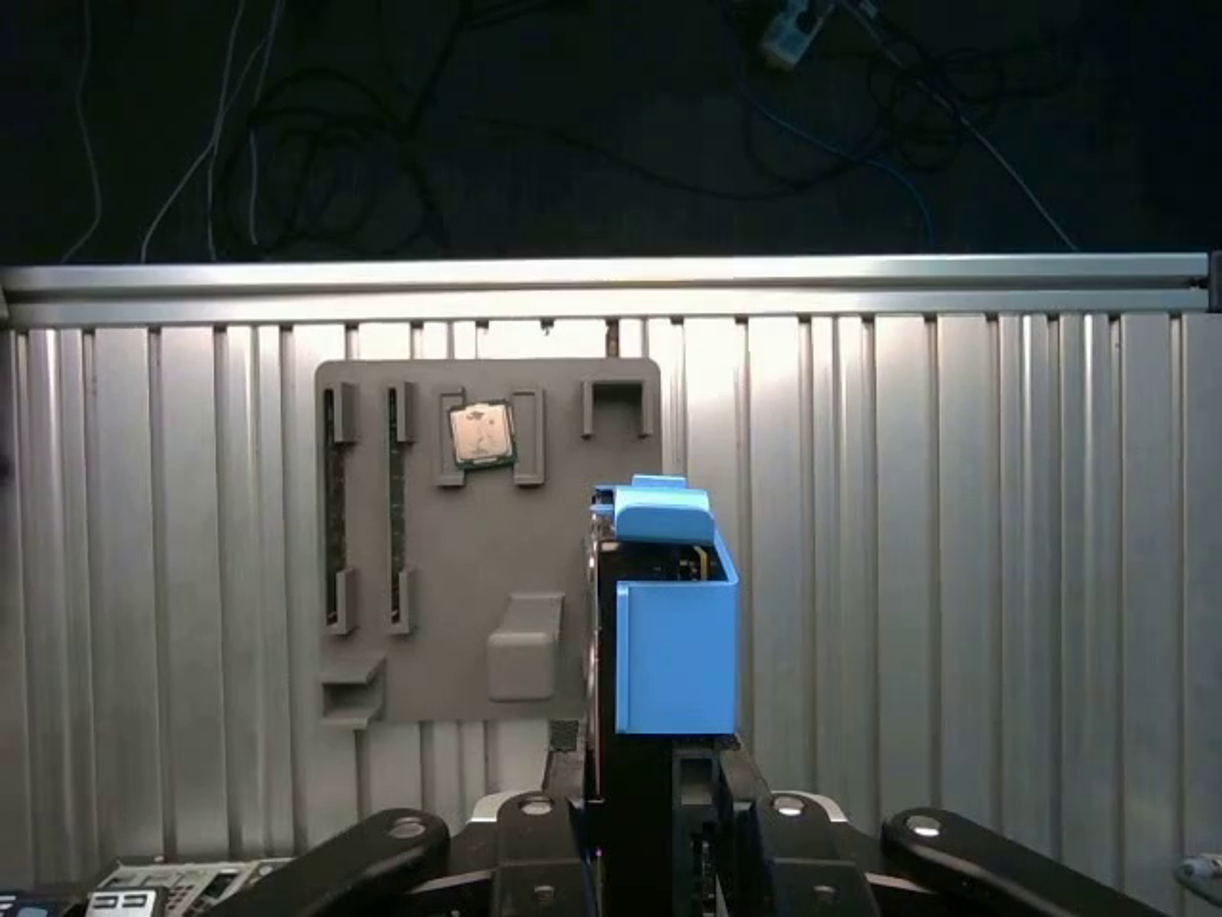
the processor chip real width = 3.5 cm
